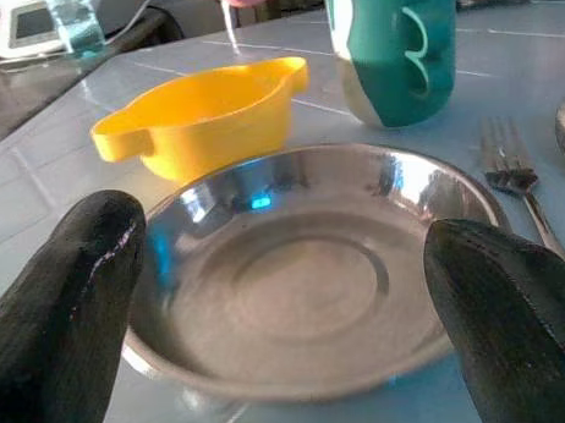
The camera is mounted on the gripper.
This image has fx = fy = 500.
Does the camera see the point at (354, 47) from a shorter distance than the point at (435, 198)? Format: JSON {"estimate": false}
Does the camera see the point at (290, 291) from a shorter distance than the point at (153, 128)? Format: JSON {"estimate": true}
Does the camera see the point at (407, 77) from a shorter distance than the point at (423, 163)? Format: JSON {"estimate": false}
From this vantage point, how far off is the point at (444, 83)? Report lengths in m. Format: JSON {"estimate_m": 0.318}
